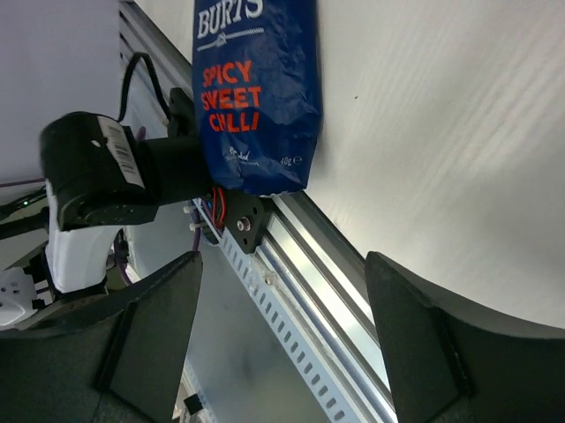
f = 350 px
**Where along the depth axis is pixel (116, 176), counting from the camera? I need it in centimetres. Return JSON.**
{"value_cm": 25.6}

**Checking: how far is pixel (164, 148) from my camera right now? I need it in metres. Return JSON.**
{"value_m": 0.300}

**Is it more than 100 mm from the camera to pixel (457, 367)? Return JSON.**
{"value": false}

